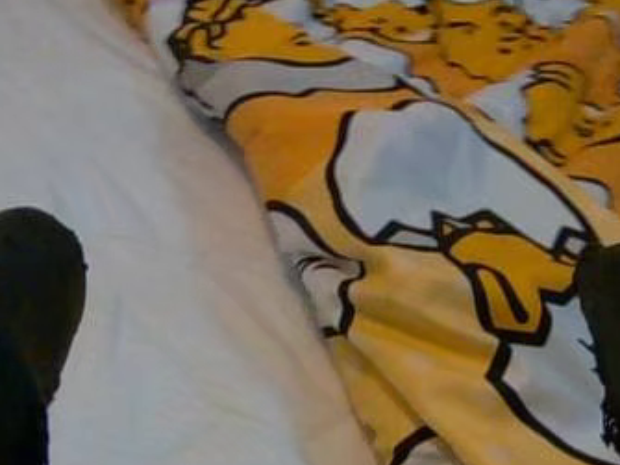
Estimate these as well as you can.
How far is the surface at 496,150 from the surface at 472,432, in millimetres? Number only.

181

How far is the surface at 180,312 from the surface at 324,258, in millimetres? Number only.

77

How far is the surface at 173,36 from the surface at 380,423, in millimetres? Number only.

315

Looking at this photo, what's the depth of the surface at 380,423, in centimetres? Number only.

30.9

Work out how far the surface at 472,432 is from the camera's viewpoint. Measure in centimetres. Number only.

28.4

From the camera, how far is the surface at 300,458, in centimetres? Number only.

31.3

